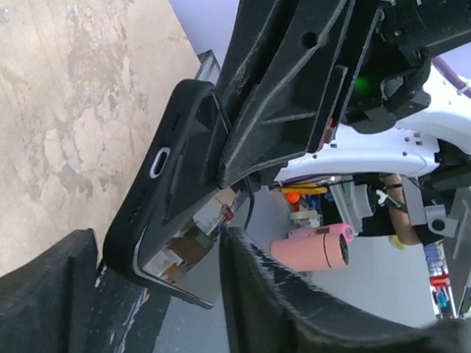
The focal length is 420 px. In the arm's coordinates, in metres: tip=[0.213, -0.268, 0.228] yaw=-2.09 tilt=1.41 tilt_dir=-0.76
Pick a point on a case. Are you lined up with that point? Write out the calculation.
Case: at (172, 152)
Going straight down, the gripper lands at: (152, 237)
Offset right in the image ≈ -0.003 m
Offset up in the image ≈ 0.029 m
Image right, in the arm's axes = (cos(yaw), sin(yaw)) = (cos(-2.09), sin(-2.09)) = (-0.496, -0.868)
Image up, in the arm's axes = (-sin(yaw), cos(yaw)) = (0.868, -0.496)
Move = offset right × image right + offset up × image up = -0.003 × (-0.496, -0.868) + 0.029 × (0.868, -0.496) = (0.027, -0.012) m
Goal = tip + move = (0.213, -0.268) + (0.027, -0.012) = (0.240, -0.280) m
Length of the move = √(0.027² + (-0.012)²) = 0.030 m
Lined up (within 0.02 m)? 0.030 ≥ 0.02, so no
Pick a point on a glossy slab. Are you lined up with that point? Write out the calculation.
Glossy slab: at (191, 255)
Going straight down, the gripper lands at: (152, 237)
Offset right in the image ≈ 0.041 m
Offset up in the image ≈ 0.004 m
Image right, in the arm's axes = (cos(yaw), sin(yaw)) = (cos(-2.09), sin(-2.09)) = (-0.496, -0.868)
Image up, in the arm's axes = (-sin(yaw), cos(yaw)) = (0.868, -0.496)
Move = offset right × image right + offset up × image up = 0.041 × (-0.496, -0.868) + 0.004 × (0.868, -0.496) = (-0.017, -0.038) m
Goal = tip + move = (0.213, -0.268) + (-0.017, -0.038) = (0.196, -0.306) m
Length of the move = √((-0.017)² + (-0.038)²) = 0.042 m
Lined up (within 0.02 m)? 0.042 ≥ 0.02, so no
